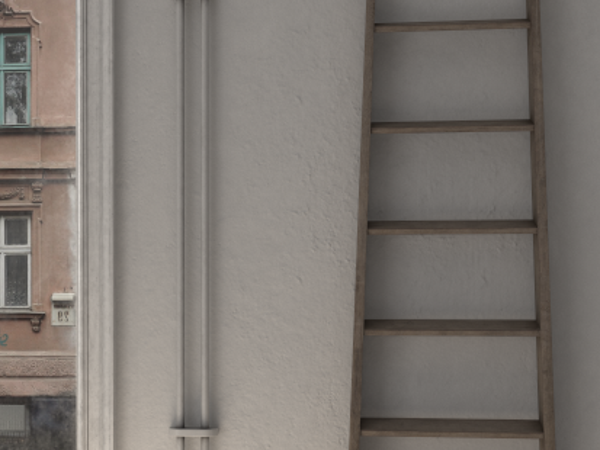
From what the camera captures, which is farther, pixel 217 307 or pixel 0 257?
pixel 0 257

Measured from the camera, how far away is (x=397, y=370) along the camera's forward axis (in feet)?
11.1

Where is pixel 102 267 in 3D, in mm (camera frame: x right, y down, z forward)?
(-529, 114, 3420)

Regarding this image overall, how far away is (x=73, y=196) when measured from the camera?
13.0 ft

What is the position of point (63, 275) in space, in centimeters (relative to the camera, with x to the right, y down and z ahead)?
(-73, 15, 395)

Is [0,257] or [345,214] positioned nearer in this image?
[345,214]

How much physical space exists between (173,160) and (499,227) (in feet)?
2.83

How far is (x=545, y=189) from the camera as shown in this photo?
10.8ft

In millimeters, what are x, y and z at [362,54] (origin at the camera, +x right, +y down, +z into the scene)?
(159, -443, 3427)

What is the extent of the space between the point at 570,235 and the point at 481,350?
0.37 metres

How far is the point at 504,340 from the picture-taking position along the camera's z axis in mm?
3379

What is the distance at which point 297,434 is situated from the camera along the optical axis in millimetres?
3391

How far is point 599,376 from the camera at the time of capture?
3363 mm

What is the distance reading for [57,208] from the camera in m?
3.96

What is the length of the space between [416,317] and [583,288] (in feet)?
1.40

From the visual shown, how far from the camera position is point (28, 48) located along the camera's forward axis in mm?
3987

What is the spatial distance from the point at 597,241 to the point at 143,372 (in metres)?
1.22

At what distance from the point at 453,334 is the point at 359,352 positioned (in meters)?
0.24

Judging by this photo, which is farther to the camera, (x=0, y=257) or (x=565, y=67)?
(x=0, y=257)

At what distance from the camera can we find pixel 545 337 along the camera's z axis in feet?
10.7

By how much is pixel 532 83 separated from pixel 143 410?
1.31 m
